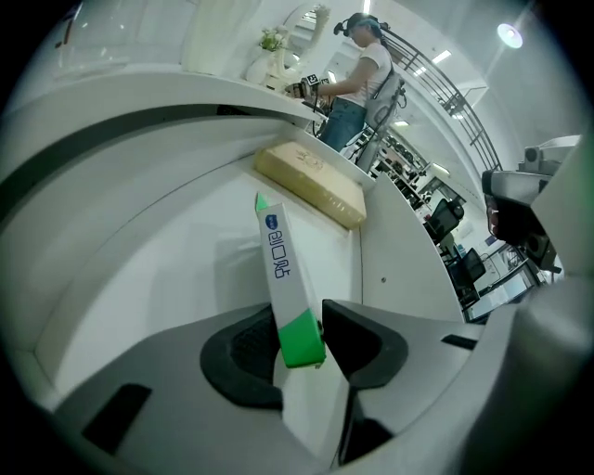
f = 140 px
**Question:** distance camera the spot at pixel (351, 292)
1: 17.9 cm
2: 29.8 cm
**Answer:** 1

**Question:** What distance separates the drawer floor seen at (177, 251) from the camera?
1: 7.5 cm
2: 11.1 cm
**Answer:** 2

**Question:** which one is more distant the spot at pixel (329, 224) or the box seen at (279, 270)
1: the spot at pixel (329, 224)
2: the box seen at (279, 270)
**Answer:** 1

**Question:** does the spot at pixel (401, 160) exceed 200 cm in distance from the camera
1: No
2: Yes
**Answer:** 2

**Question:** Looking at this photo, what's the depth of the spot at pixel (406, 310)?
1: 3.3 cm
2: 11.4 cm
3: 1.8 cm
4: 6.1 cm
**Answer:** 2

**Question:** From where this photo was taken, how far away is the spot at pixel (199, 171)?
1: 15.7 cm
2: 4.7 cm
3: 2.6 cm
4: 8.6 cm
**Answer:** 1

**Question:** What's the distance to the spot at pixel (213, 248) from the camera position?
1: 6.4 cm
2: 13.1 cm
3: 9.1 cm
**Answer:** 2

